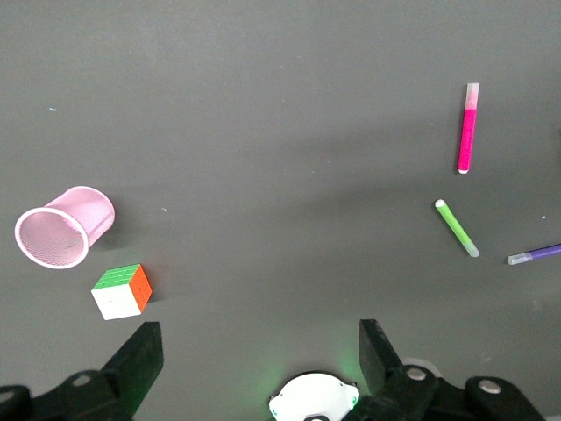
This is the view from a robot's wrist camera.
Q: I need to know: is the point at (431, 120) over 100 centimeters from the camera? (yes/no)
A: no
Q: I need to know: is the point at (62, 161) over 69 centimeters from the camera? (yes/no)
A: no
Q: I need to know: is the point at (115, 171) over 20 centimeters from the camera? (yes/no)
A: yes
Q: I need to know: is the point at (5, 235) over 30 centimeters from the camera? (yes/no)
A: yes
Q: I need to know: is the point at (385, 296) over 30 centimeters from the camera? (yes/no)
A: yes
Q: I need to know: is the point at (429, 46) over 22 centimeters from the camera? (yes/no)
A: yes
